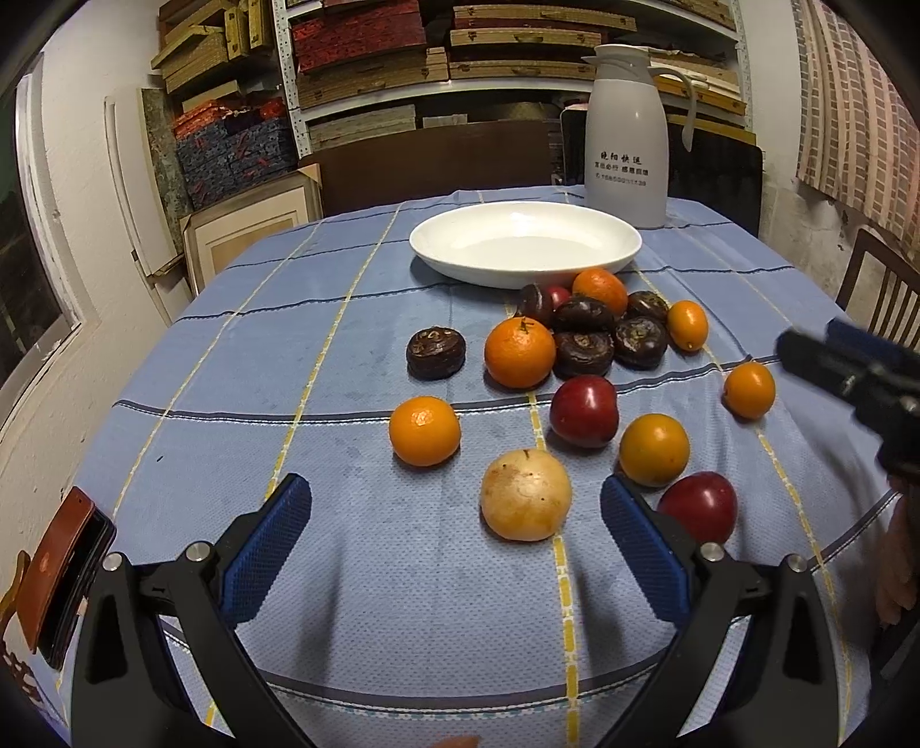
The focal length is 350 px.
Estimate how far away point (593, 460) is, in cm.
17.8
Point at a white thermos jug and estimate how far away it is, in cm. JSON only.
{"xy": [627, 125], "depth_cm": 35.7}
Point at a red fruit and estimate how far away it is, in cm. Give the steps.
Position in the image: (582, 411)
Endpoints: (584, 375), (584, 447)
Size in the image = 447 - 375 = 72 px
True size: about 3.7 cm
Distance = focal length * true size / size in the image = 350 * 3.7 / 72 = 18.0 cm
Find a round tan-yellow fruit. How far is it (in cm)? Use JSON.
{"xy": [525, 497], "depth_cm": 13.6}
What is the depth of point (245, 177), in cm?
107.8
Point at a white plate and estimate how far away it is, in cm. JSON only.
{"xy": [518, 243], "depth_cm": 40.4}
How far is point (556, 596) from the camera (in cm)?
12.4
